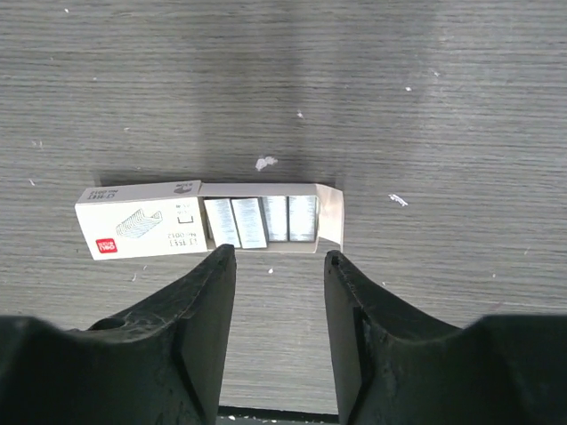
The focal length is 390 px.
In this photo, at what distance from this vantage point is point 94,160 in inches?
7.10

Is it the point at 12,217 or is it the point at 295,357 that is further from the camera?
the point at 295,357

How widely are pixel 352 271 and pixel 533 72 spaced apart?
0.110m

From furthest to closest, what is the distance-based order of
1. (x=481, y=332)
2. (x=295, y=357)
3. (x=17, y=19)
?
1. (x=295, y=357)
2. (x=17, y=19)
3. (x=481, y=332)

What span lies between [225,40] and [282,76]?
2.6 centimetres

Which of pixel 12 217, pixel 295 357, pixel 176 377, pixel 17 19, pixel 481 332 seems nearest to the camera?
pixel 481 332

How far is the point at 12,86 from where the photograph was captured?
0.541 ft

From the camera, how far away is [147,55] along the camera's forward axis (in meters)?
0.155

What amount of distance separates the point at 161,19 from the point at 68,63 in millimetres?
45

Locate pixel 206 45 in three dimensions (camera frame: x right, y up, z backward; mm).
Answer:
(-30, 66, -151)

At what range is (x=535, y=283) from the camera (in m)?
0.199

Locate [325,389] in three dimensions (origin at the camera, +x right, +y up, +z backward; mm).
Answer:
(28, -119, -255)

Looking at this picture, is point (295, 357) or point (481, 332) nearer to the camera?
point (481, 332)

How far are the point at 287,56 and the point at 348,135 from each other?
41 mm

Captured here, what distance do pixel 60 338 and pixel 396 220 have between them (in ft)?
0.544

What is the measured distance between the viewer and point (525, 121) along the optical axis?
6.19 inches

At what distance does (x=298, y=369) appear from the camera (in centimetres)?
24.7

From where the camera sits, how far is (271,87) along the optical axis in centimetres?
15.8

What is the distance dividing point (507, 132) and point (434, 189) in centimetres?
3.8

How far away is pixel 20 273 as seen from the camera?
221 mm

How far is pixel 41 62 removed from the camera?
0.159 metres

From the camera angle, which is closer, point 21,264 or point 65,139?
point 65,139

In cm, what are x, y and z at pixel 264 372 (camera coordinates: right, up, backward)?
(-1.2, -10.5, -25.1)
